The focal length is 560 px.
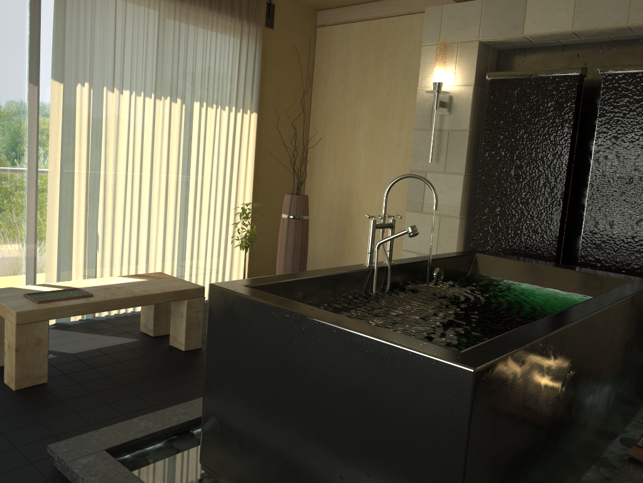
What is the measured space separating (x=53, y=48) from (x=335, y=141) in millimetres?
2479

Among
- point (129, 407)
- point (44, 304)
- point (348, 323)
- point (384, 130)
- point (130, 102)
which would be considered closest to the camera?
point (348, 323)

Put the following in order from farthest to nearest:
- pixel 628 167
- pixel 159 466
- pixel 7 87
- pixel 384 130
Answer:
pixel 384 130, pixel 7 87, pixel 628 167, pixel 159 466

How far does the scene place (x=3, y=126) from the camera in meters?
3.55

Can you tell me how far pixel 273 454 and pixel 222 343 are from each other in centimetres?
42

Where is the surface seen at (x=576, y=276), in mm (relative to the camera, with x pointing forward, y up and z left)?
(3053, -238, -1396)

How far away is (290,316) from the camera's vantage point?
178cm

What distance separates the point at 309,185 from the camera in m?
5.40

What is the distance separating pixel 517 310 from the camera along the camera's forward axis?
251 centimetres

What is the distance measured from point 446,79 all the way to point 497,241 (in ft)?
4.00

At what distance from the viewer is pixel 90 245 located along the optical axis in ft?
12.7

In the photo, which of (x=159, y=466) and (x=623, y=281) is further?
(x=623, y=281)

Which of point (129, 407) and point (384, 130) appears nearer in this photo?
point (129, 407)

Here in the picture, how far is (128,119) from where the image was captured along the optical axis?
13.0 ft

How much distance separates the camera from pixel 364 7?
4877mm

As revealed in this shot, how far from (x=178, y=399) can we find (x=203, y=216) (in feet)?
6.61

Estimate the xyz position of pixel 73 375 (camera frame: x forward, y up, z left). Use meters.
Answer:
(2.98, -0.76, 1.33)

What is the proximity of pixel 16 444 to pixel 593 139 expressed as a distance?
3.64 metres

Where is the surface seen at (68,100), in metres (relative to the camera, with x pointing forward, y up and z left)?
(3.62, 0.86, 1.65)

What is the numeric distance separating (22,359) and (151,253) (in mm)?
1561

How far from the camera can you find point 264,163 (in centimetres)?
502

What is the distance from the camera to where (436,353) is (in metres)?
1.46

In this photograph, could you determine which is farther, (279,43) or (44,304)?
(279,43)
